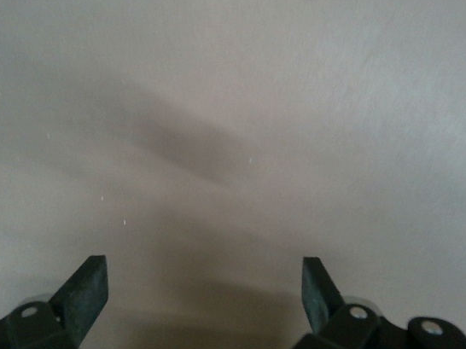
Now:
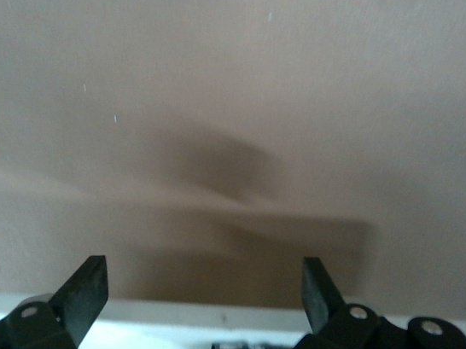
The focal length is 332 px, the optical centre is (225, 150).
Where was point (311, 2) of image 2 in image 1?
[279, 157]
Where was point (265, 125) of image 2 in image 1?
[242, 236]
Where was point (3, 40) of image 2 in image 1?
[40, 164]
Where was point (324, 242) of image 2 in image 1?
[284, 321]
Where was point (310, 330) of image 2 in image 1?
on the gripper
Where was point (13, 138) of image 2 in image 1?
[36, 234]
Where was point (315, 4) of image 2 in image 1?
[281, 158]
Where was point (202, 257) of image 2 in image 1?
[186, 330]
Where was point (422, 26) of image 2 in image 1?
[355, 177]
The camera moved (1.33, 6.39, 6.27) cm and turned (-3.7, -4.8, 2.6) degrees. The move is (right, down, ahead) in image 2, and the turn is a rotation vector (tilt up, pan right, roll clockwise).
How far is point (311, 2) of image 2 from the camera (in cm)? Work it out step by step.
In image 1: (279, 157)
Lens distortion: small
With the camera's turn undone = (279, 157) rotated by (3.7, 4.8, -2.6) degrees = (308, 132)
Parallax in y = 132 - 2 = 130 px
Pixels from centre = 132 - 150 = -18 px
Depth = (focal length · move down - pixels from centre · move ahead) / parallax = (332 · 6.39 - (-18) · 6.27) / 130 = (2121.48 - (-112.86)) / 130 = 2234.34 / 130 = 17.2 cm
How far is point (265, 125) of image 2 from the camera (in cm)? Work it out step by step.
In image 1: (242, 236)
Lens distortion: small
With the camera's turn undone = (242, 236) rotated by (3.7, 4.8, -2.6) degrees = (273, 213)
Parallax in y = 213 - 125 = 88 px
Pixels from centre = 213 - 150 = 63 px
Depth = (focal length · move down - pixels from centre · move ahead) / parallax = (332 · 6.39 - 63 · 6.27) / 88 = (2121.48 - 395.01) / 88 = 1726.47 / 88 = 19.6 cm
